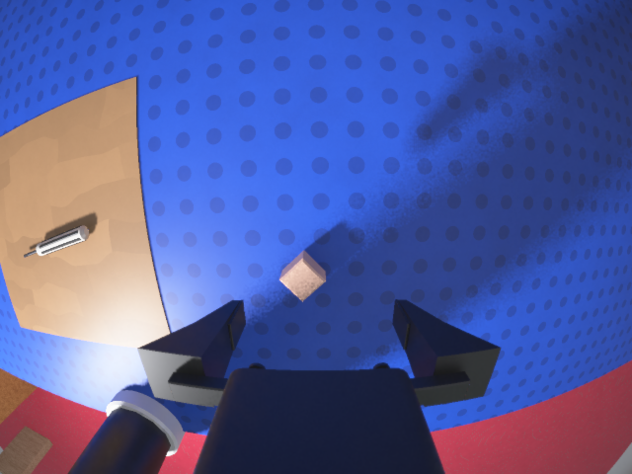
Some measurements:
estimated 3D distance, the screwdriver @ (61,241) to the block @ (302,276) (millimeters)	210
straight-line distance point (280,350) to point (122,51) (millimeters)	272
which farther point (17,354) or point (122,51)	point (17,354)
the screwdriver @ (61,241) z distance from camera (millimeters)	187
distance from camera to the block @ (302,276) (millimeters)	184
3D dist point (320,214) to point (497,420) (millimeters)	1698
depth of point (280,350) (millimeters)	221
